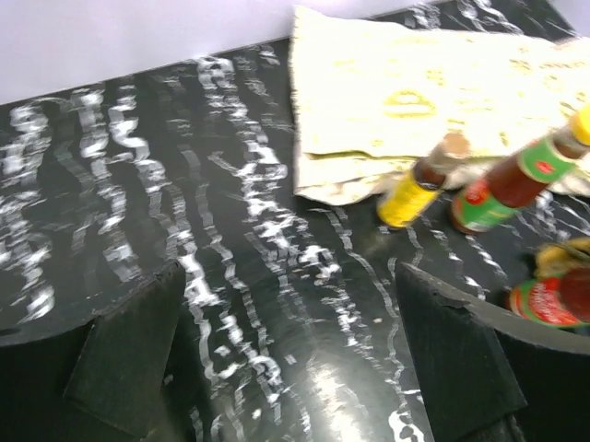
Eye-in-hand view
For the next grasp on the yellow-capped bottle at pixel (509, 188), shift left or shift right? right
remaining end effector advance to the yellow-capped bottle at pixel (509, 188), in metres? 0.170
